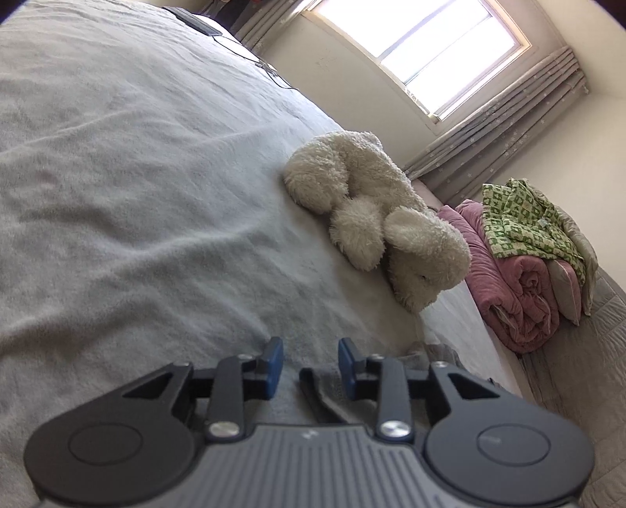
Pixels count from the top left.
pixel <311, 304> camera range	8.5 in
more distant of pixel <538, 122> / pixel <239, 389>	pixel <538, 122>
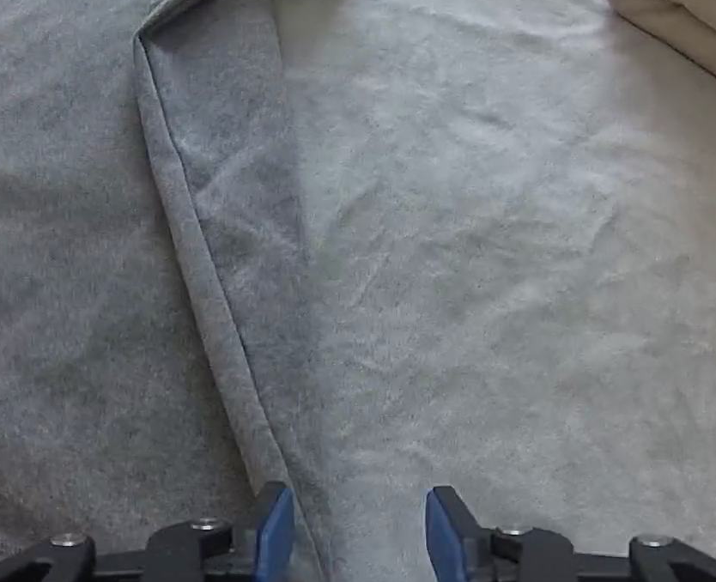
pixel <167, 292> camera range	9.2 in
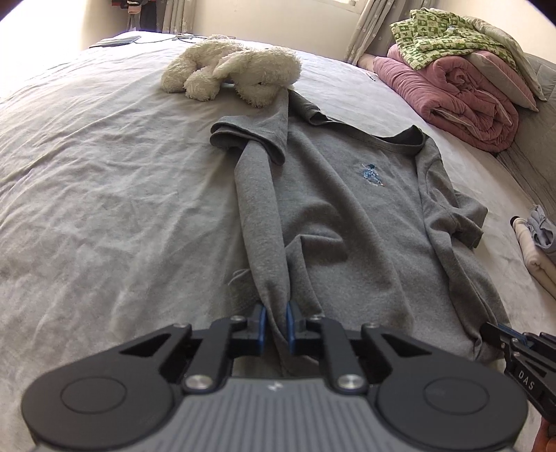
pixel <134, 153> camera range	10.6 in
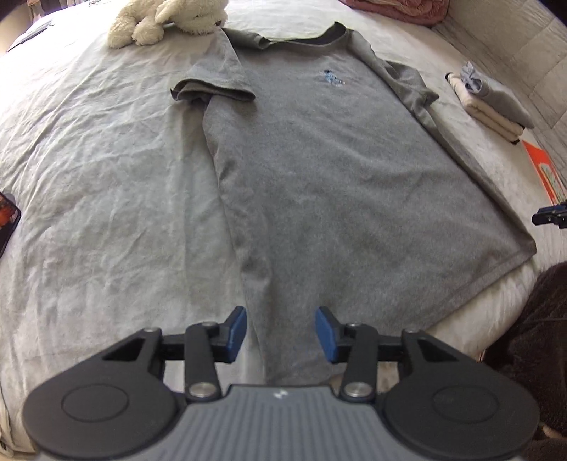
pixel <298, 215> camera range	10.0 in
